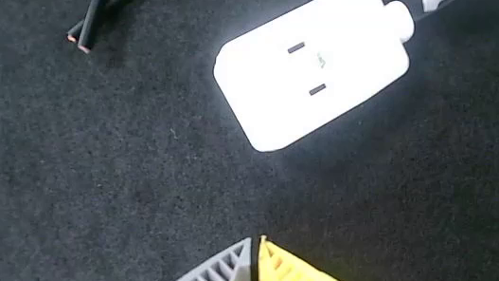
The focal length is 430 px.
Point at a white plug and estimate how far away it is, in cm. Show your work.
Location: (294, 73)
Edge pixels: (232, 108), (408, 10)
Apparent span = √((408 − 232)² + (108 − 10)²) = 201 px
Actual span ≈ 5.6 cm
Distance from the camera = focal length × actual span / apparent span = 430 × 5.6 / 201 = 12.0 cm
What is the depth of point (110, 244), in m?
0.140
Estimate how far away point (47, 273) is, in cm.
14.1
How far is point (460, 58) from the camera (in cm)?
13.4
